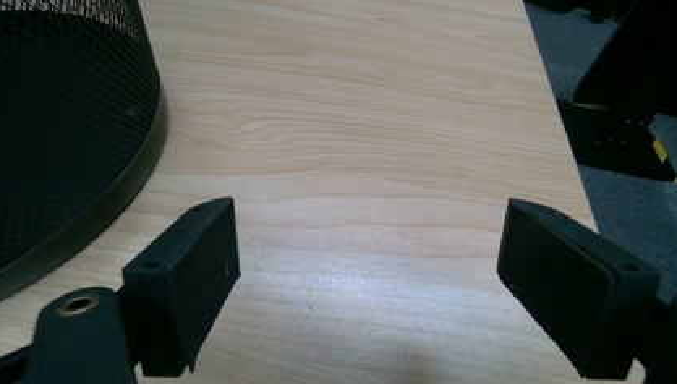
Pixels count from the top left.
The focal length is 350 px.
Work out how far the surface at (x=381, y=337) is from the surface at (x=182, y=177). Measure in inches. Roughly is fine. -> around 4 inches
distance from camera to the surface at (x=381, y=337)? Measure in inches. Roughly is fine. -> around 5 inches
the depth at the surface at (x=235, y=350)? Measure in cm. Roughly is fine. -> around 12 centimeters
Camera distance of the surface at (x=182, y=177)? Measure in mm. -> around 163 millimeters
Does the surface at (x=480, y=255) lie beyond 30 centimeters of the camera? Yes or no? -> no
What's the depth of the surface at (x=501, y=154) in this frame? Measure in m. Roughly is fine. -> around 0.19 meters
